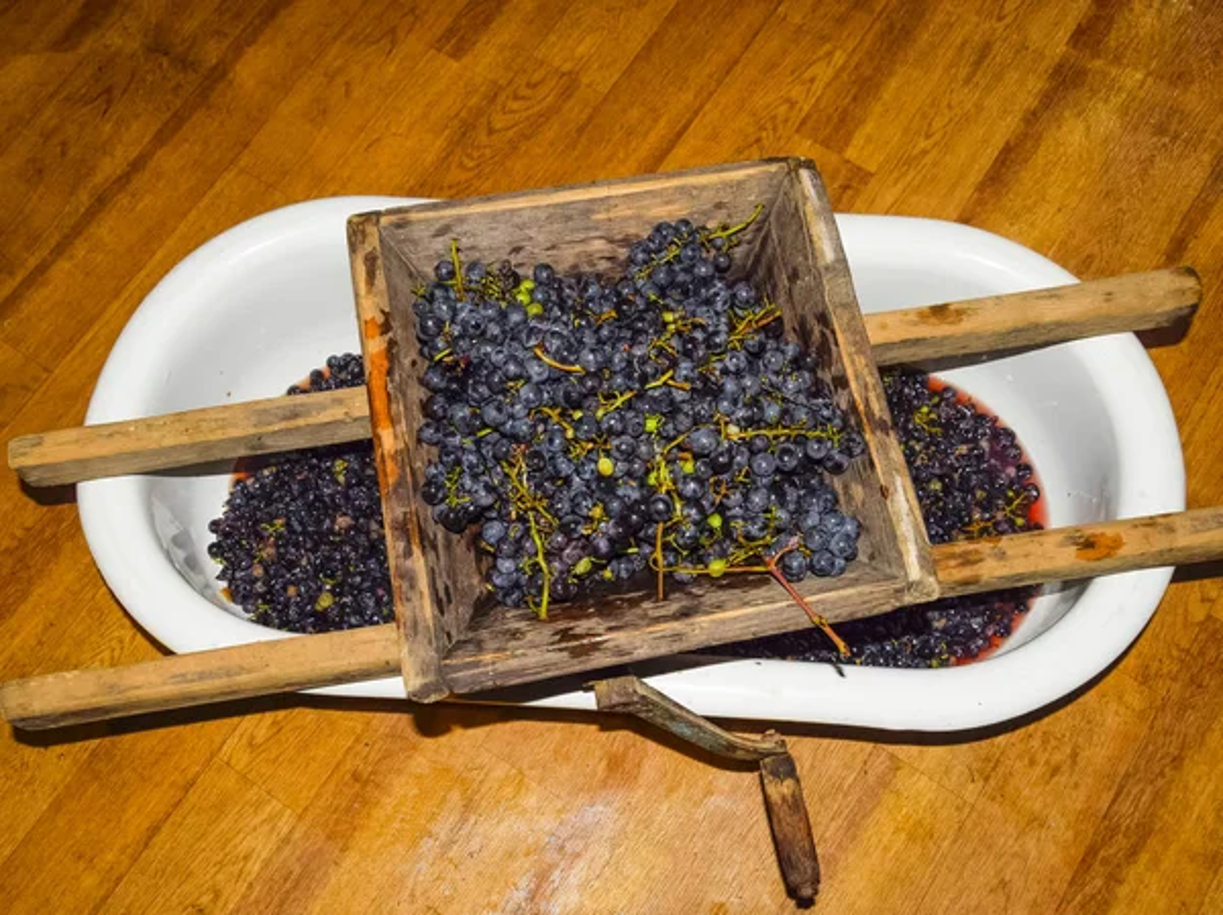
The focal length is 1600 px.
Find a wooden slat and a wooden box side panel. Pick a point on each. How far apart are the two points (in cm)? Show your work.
Wooden slat: pixel (192, 437), depth ≈ 114.8 cm
Wooden box side panel: pixel (390, 471), depth ≈ 107.0 cm
Gap across the image ≈ 15.5 cm
Depth gap = 114.8 - 107.0 = 7.8 cm
Total distance = sqrt(gap across the image^2 + depth gap^2) = sqrt(15.5^2 + 7.8^2) = 17.4 cm
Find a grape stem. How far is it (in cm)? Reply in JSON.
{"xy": [802, 600], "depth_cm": 104.6}
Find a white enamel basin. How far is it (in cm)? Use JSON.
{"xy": [895, 263], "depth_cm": 131.7}
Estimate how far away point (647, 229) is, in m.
1.197
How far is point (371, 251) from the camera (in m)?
1.132
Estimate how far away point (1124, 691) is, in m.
1.473
